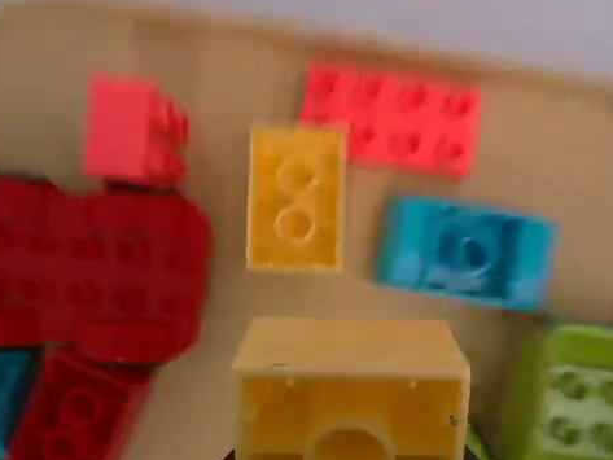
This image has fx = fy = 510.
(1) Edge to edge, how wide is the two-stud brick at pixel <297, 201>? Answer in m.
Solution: 0.032 m
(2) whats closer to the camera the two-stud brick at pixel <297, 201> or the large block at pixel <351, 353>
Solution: The large block
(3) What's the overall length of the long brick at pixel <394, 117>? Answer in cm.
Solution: 6.5 cm
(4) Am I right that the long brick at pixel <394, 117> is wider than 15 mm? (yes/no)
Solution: Yes
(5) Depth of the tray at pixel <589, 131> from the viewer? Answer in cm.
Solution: 19.3 cm
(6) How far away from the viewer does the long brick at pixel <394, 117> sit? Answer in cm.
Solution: 18.4 cm
